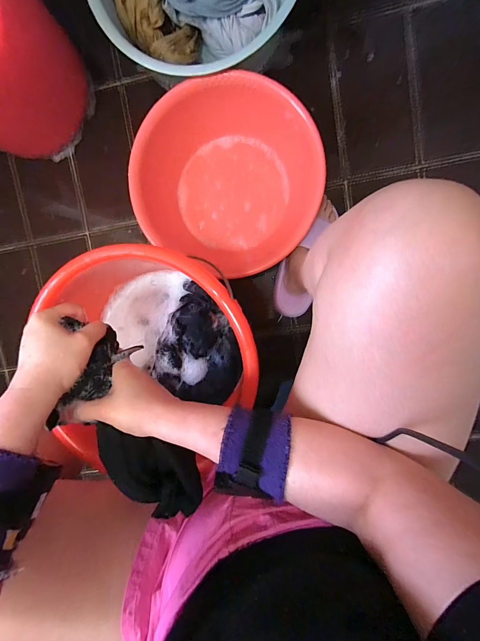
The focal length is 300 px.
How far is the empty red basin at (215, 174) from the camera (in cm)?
61.1
